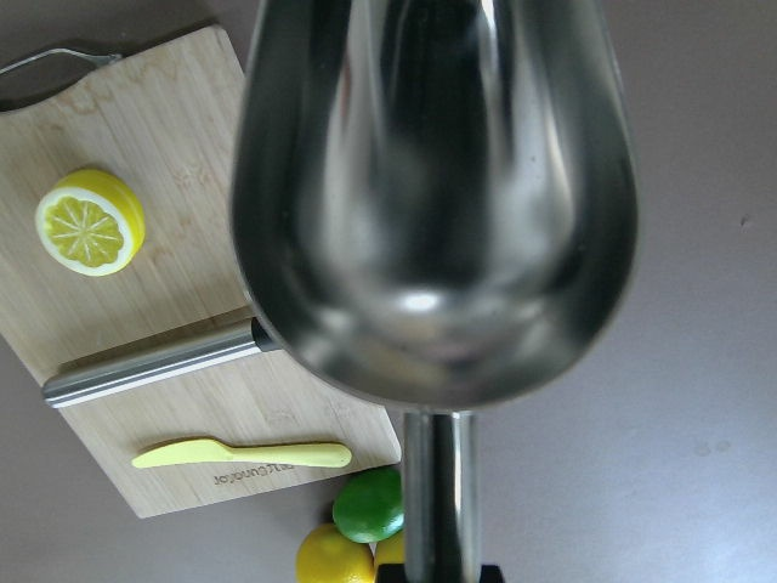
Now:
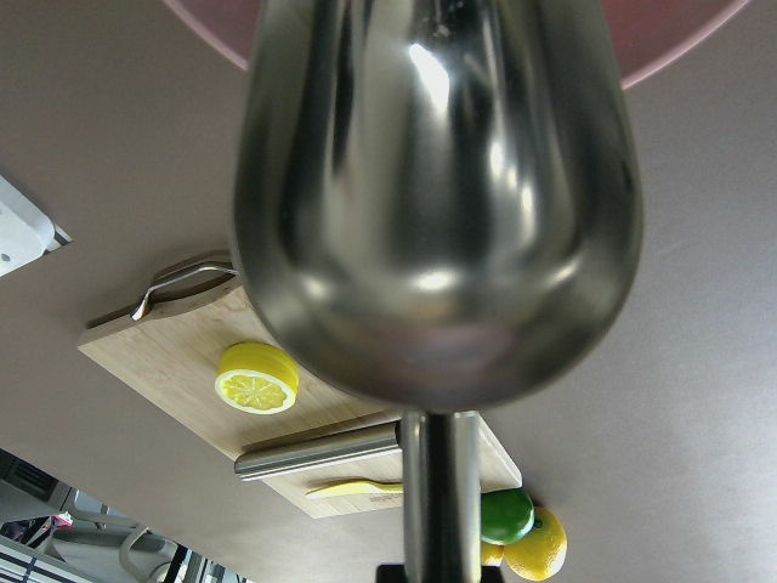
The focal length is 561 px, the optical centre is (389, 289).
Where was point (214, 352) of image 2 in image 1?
[47, 185]
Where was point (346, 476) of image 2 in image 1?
[187, 431]
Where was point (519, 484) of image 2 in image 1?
[396, 457]
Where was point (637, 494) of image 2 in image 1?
[534, 498]
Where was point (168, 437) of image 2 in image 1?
out of view
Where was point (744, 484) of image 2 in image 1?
[650, 482]
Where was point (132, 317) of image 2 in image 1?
out of view
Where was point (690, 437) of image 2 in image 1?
[588, 396]
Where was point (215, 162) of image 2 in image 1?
out of view
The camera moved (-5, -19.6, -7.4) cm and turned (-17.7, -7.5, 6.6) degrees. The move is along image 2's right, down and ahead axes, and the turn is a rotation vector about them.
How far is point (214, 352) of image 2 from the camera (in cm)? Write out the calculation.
Same point in image 1: (47, 185)
Lens distortion: small
With the camera's turn undone = (47, 185) rotated by (17.7, 7.5, -6.6) degrees = (94, 43)
Shift in y = 43 - 352 = -309 px
Pixels from centre = 43 - 289 = -246 px
Depth = (focal length * move down - pixels from centre * move ahead) / shift = (561 * (-19.6) - (-246) * (-7.4)) / (-309) = (-10995.6 - 1820.4) / (-309) = -12816 / (-309) = 41.5 cm
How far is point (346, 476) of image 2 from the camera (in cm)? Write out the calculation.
Same point in image 1: (187, 431)
Lens distortion: small
With the camera's turn undone = (187, 431) rotated by (17.7, 7.5, -6.6) degrees = (279, 270)
Shift in y = 270 - 476 = -206 px
Pixels from centre = 270 - 289 = -19 px
Depth = (focal length * move down - pixels from centre * move ahead) / shift = (561 * (-19.6) - (-19) * (-7.4)) / (-206) = (-10995.6 - 140.6) / (-206) = -11136.2 / (-206) = 54.1 cm
